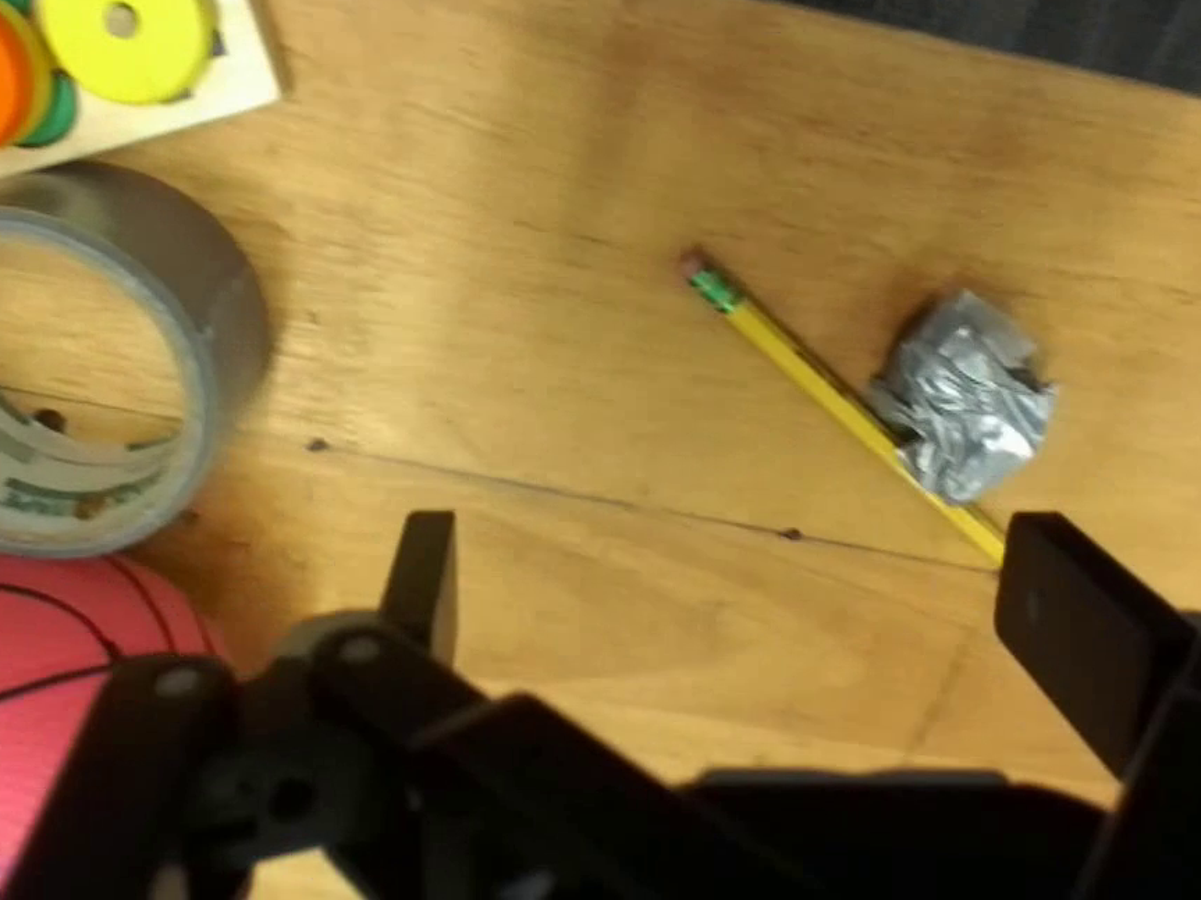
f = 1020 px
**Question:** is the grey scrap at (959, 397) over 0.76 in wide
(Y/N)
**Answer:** Y

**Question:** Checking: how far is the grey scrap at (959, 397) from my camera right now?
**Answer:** 10.5 in

